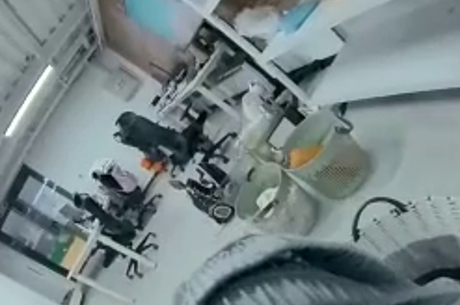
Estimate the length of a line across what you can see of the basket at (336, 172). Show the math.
Actual span ~ 28.1 cm
Edges: (302, 181), (349, 135)
Span in pixels = sqrt((349 - 302)**2 + (181 - 135)**2) = 66 px
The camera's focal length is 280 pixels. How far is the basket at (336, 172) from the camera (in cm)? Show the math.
Distance = focal length * actual span / span in pixels = 280 * 28.1 / 66 = 119.2 cm
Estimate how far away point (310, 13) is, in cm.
117.3
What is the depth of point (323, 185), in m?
1.225
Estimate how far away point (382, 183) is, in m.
1.107
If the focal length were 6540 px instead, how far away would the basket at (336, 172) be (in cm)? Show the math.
Distance = focal length * actual span / span in pixels = 6540 * 28.1 / 66 = 2784.5 cm
